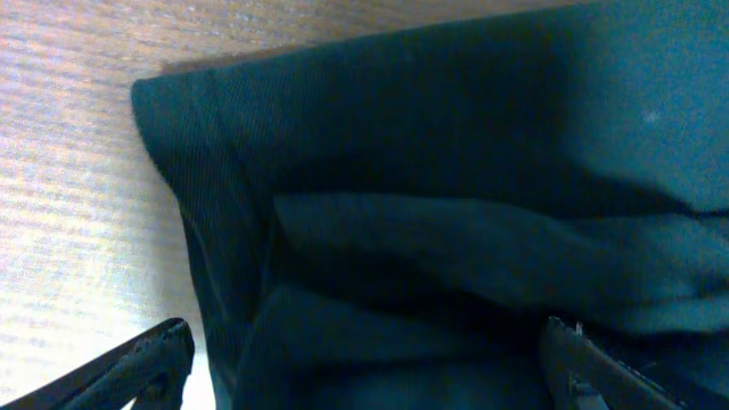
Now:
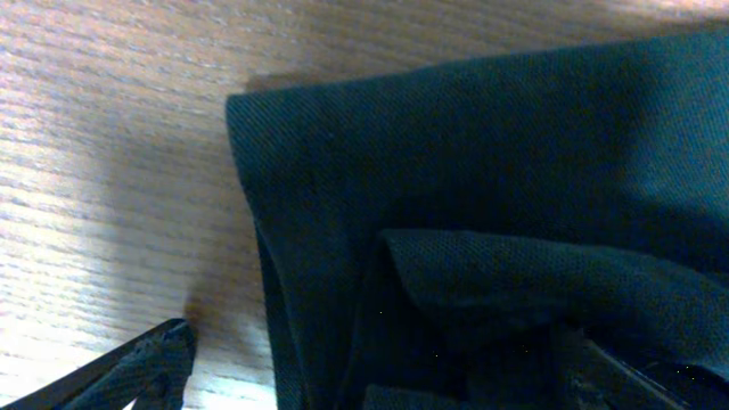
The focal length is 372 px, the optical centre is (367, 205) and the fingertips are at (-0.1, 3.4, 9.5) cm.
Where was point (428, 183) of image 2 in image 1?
[310, 152]
